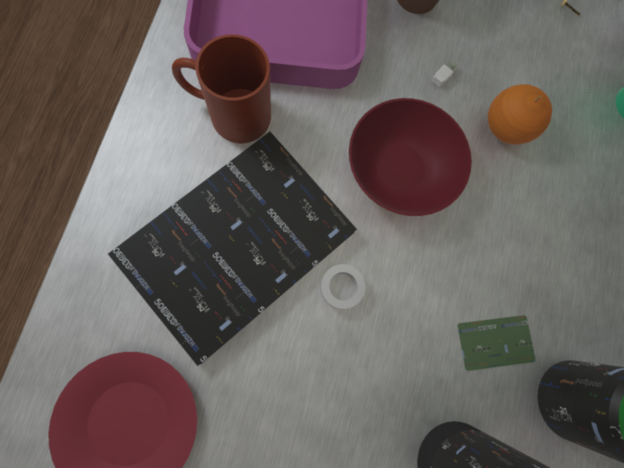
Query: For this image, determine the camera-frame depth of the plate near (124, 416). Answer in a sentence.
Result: Looking through the camera, the plate near (124, 416) is about 44.3 cm away.
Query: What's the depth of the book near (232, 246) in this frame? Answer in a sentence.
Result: The camera is separated from the book near (232, 246) by 47.2 cm.
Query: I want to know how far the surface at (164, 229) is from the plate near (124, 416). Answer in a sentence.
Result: From the surface at (164, 229) to the plate near (124, 416) it is 20.0 cm.
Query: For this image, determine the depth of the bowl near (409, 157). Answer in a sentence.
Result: The camera's distance to the bowl near (409, 157) comes out to 52.9 cm.
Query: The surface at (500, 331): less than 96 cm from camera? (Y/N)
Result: Y
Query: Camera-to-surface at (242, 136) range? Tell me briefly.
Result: The depth at the surface at (242, 136) is 49.9 cm.
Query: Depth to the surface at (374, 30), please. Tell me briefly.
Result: The surface at (374, 30) sits 56.7 cm from the camera.
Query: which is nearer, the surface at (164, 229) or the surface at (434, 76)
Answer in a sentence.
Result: Of the surface at (164, 229) and the surface at (434, 76), the lower depth value goes to the surface at (164, 229).
